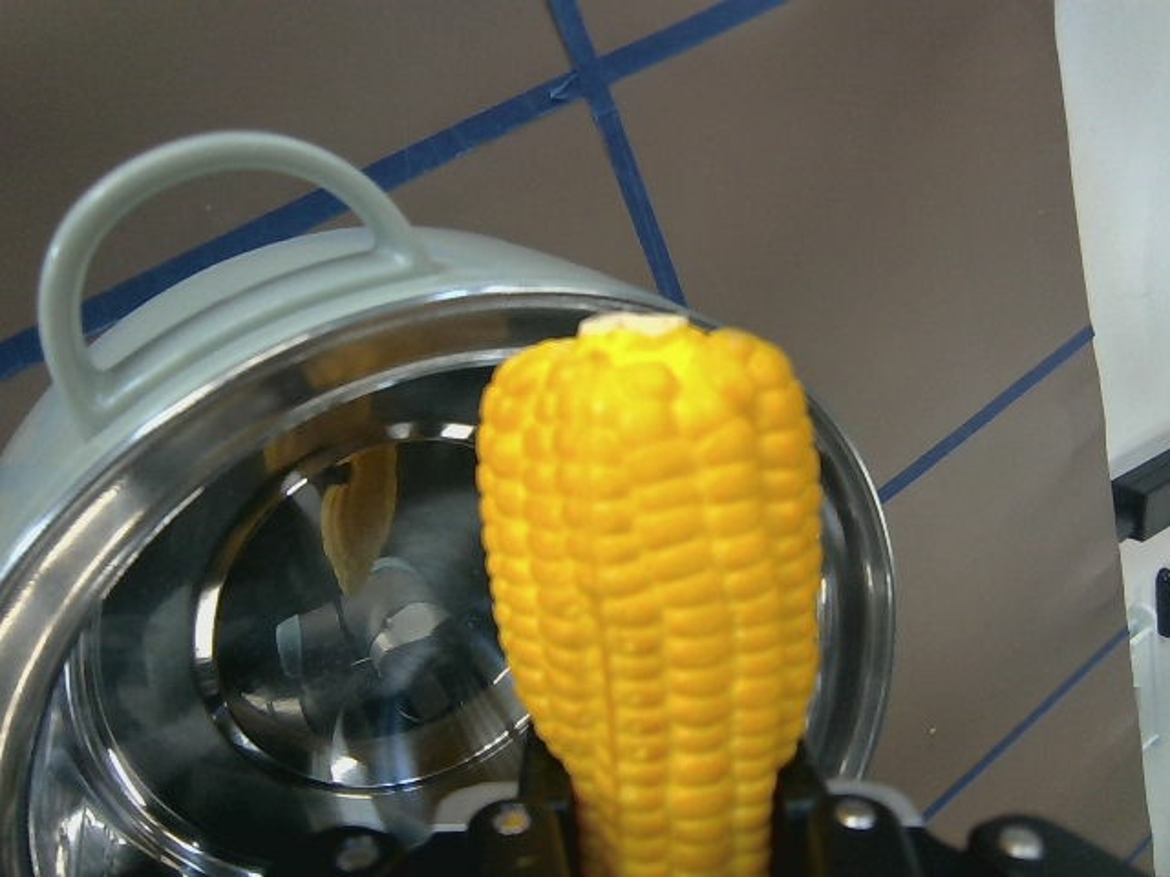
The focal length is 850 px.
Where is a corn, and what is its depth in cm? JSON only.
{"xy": [648, 475], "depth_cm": 10.7}
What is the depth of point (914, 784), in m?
0.508
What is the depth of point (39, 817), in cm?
19.8
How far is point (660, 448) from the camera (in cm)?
10.6
